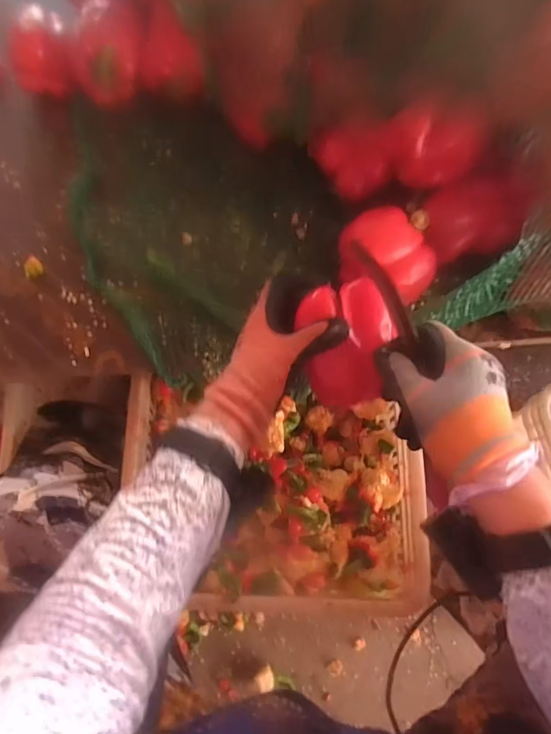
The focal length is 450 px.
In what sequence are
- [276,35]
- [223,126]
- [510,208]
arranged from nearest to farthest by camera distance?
1. [510,208]
2. [276,35]
3. [223,126]

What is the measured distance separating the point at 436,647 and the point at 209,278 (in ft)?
2.200

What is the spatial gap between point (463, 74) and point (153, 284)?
0.369 m

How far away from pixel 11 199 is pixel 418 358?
0.523 metres

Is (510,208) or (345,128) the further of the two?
(345,128)

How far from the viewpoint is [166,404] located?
60.2 centimetres

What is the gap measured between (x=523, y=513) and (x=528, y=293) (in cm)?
24.4

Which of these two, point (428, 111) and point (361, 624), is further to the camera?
point (361, 624)

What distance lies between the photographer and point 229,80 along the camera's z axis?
57.0cm

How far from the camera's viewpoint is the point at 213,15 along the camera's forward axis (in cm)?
53.2

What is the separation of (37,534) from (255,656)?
1.610 feet

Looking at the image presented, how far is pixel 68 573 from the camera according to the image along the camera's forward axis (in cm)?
27.9

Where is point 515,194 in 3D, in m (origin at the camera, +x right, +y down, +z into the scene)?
(0.229, -0.163, 0.487)

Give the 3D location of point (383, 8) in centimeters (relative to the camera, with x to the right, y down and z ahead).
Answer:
(10.2, -34.8, 51.0)

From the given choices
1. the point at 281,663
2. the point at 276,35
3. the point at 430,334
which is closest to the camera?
the point at 430,334

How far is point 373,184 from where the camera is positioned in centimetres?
54.4

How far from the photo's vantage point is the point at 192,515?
12.64 inches

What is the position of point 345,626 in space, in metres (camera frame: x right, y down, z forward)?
(0.113, 0.430, 0.705)

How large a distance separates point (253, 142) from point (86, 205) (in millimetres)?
222

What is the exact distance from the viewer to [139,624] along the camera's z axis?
0.870 ft

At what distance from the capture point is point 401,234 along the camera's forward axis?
477mm

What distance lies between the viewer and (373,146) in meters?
0.536
